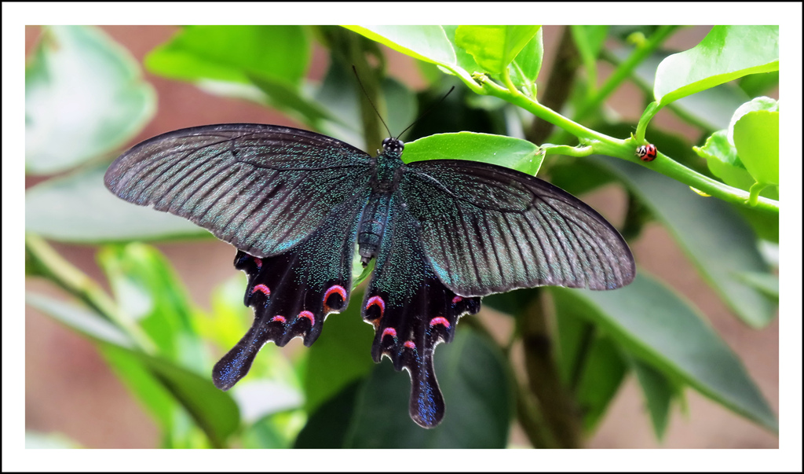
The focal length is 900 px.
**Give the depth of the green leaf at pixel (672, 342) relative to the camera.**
I'd say 9.1in.

